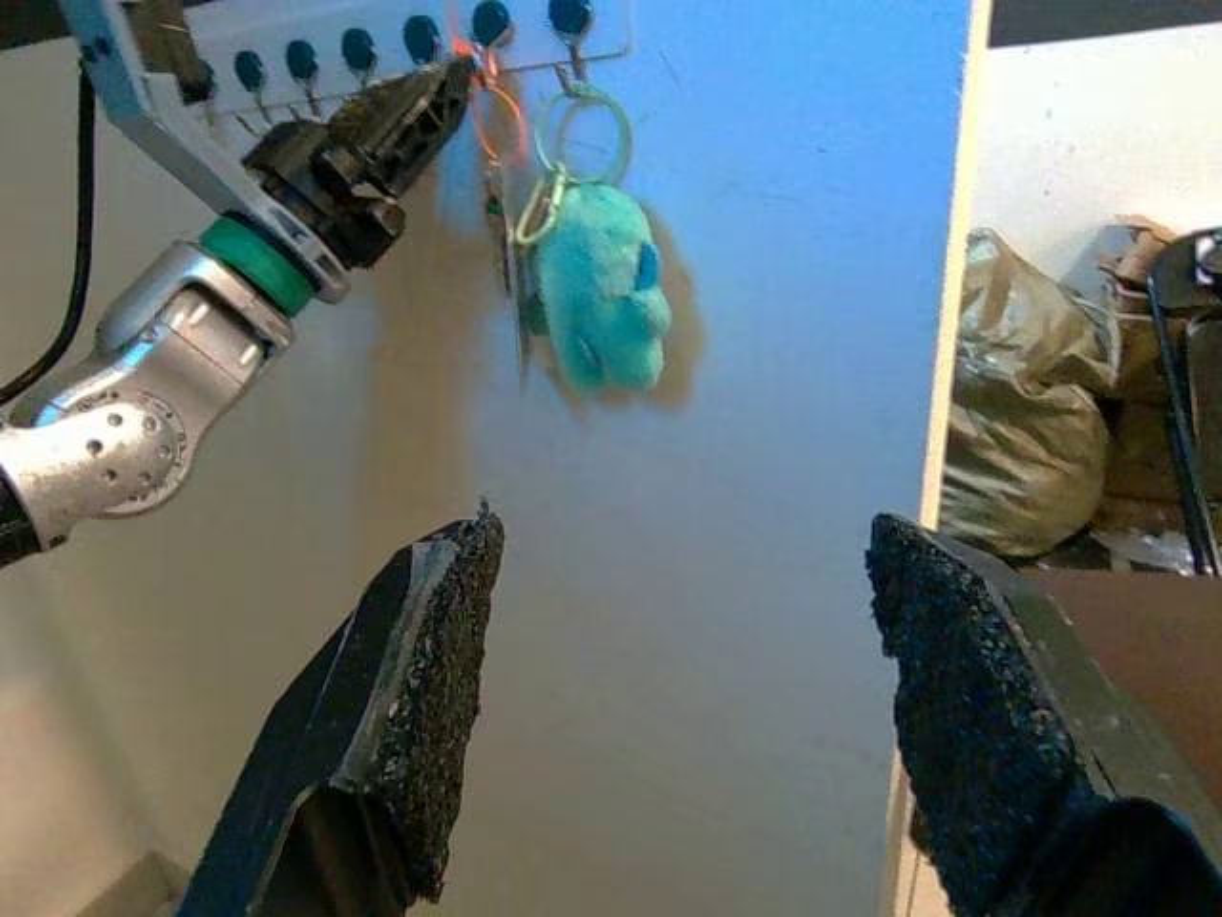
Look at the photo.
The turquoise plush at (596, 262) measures 5.4 centimetres across.
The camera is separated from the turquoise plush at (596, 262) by 33.8 centimetres.
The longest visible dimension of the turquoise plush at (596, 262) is 9.4 centimetres.
